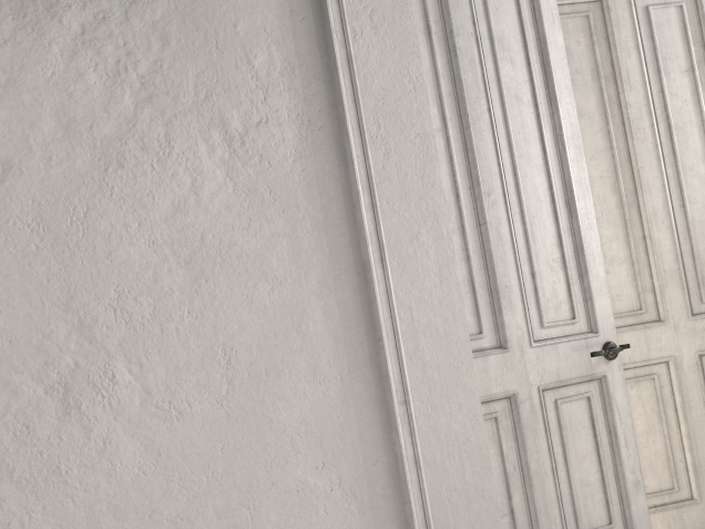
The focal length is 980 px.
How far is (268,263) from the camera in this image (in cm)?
335

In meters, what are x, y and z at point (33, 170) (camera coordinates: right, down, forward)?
(-0.95, -0.28, 3.04)

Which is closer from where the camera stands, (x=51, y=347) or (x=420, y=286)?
(x=51, y=347)

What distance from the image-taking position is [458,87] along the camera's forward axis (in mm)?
3923

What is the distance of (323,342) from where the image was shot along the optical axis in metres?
3.40

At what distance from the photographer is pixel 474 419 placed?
365 centimetres

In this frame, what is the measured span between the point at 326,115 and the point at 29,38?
1.01 m

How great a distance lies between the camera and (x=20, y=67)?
3.08 m

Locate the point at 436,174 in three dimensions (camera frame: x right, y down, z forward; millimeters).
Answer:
(321, -342, 3758)

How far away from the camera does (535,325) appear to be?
12.9 feet

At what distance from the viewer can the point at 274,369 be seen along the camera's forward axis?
3.29m

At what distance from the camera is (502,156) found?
3.98m

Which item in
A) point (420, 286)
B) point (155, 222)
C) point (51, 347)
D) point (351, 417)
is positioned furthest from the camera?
point (420, 286)

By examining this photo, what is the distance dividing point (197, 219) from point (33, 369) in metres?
0.70

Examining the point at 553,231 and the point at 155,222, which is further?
the point at 553,231

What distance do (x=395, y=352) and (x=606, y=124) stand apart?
1859 millimetres

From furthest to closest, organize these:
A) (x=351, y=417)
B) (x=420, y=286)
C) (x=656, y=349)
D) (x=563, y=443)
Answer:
(x=656, y=349) → (x=563, y=443) → (x=420, y=286) → (x=351, y=417)

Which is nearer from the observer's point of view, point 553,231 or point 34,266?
point 34,266

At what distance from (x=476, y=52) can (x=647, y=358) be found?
166cm

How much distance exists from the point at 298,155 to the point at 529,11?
138 cm

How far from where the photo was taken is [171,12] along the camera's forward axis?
335cm

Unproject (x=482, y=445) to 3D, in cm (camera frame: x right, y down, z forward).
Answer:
(49, 68, 364)

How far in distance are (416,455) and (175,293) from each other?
1029 mm
